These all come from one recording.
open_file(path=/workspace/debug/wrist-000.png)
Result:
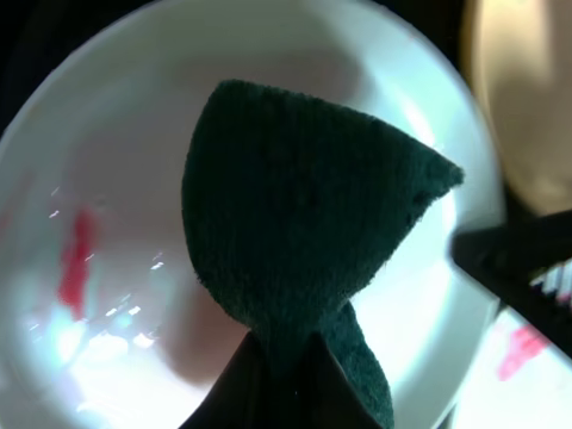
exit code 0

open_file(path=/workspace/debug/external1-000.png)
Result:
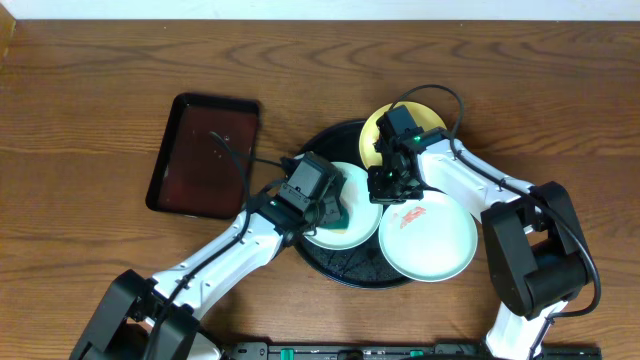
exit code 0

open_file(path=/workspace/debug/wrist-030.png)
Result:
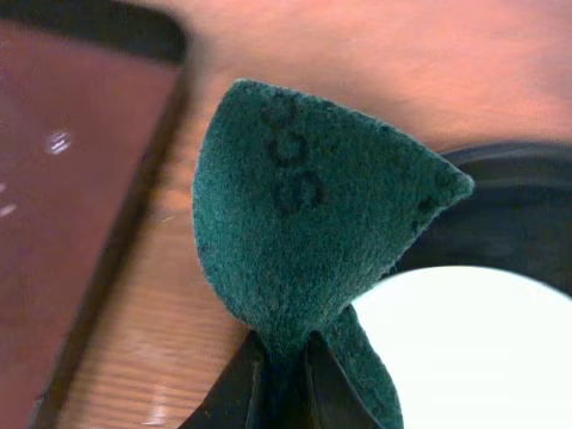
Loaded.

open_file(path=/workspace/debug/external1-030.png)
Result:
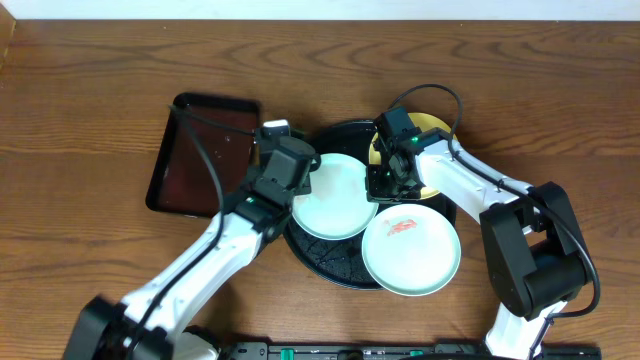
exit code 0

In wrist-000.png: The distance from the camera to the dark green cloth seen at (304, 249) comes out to 8.0cm.
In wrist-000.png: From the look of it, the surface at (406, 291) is 17.3cm from the camera.
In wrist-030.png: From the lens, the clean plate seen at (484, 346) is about 19.1cm away.
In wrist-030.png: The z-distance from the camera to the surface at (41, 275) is 19.5cm.
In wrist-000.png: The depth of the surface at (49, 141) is 11.5cm.
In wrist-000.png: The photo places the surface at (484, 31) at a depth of 16.0cm.
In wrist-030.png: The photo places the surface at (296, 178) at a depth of 8.8cm.
